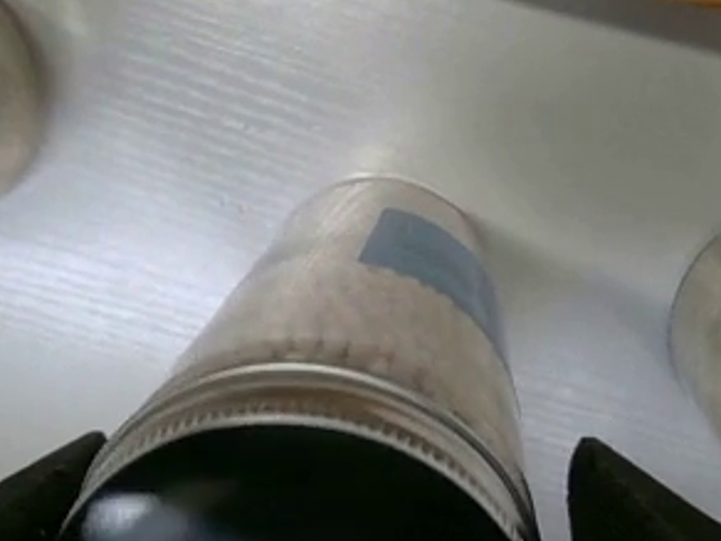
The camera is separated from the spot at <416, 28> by 0.23 m.
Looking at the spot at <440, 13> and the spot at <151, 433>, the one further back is the spot at <440, 13>.
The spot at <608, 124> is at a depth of 0.23 m.
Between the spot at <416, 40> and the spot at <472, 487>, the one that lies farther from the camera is the spot at <416, 40>.
